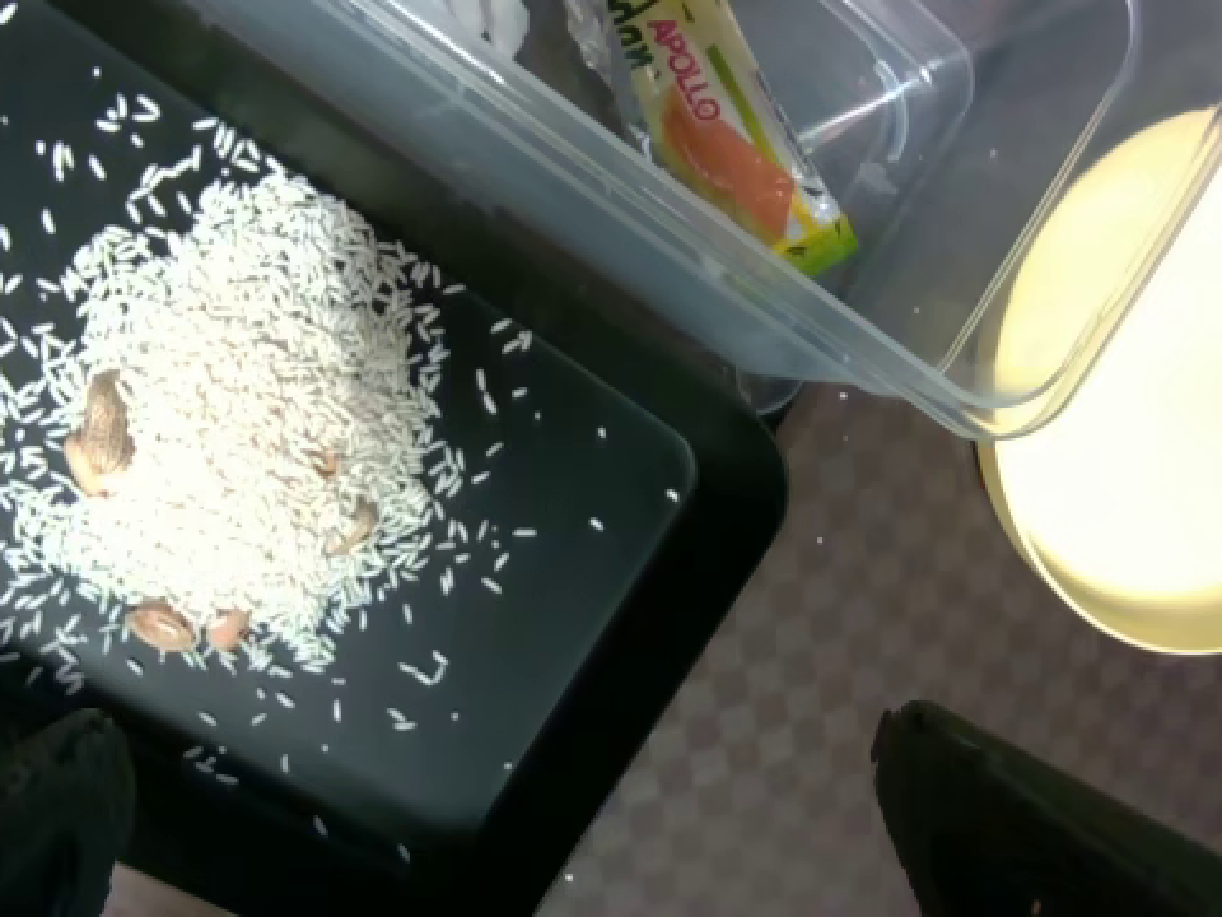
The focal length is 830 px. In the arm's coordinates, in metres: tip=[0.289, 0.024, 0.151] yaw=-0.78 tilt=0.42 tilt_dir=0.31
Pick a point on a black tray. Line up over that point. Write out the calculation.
Black tray: pixel (487, 824)
Going straight down, the gripper lands at: (385, 527)
Offset right in the picture ≈ 0.033 m
Offset up in the picture ≈ -0.098 m
Picture right, in the arm's axes = (cos(yaw), sin(yaw)) = (cos(-0.78), sin(-0.78)) = (0.711, -0.703)
Picture up, in the arm's axes = (-sin(yaw), cos(yaw)) = (0.703, 0.711)
Move = offset right · picture right + offset up · picture up = 0.033 · (0.711, -0.703) + (-0.098) · (0.703, 0.711) = (-0.045, -0.093) m
Target = tip + move = (0.289, 0.024) + (-0.045, -0.093) = (0.244, -0.069) m
Distance to move = √((-0.045)² + (-0.093)²) = 0.103 m
Lined up before moving (within 0.02 m)? 0.103 ≥ 0.02, so no
